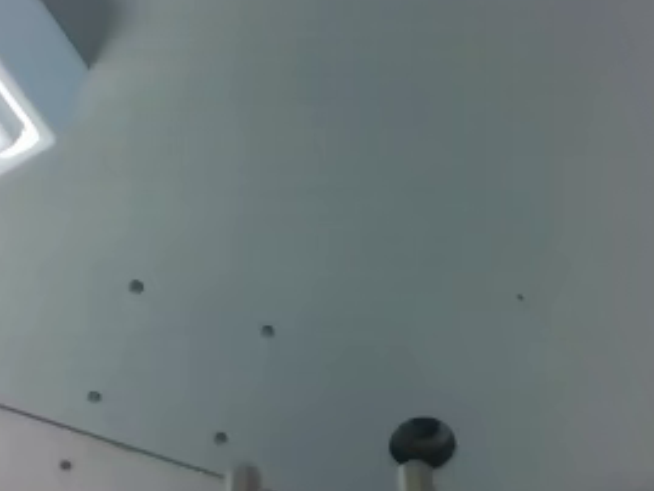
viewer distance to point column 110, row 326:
38.4 centimetres
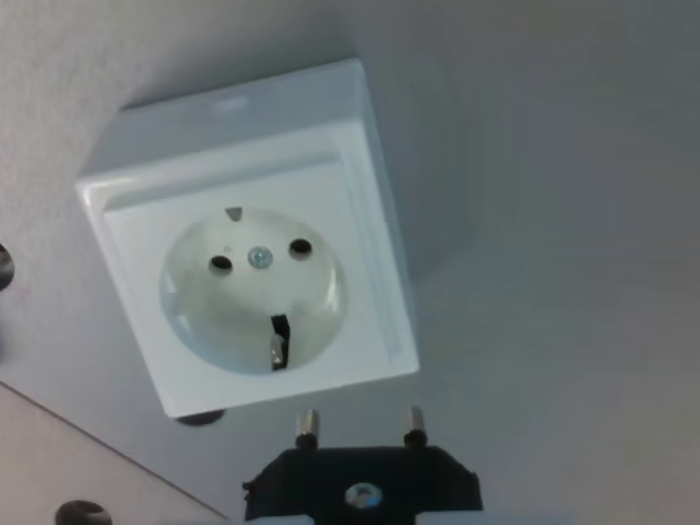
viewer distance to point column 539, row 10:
21.4 centimetres
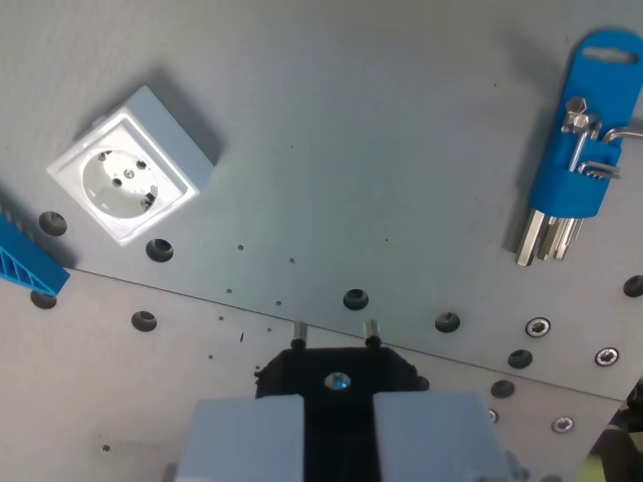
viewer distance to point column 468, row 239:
41.3 centimetres
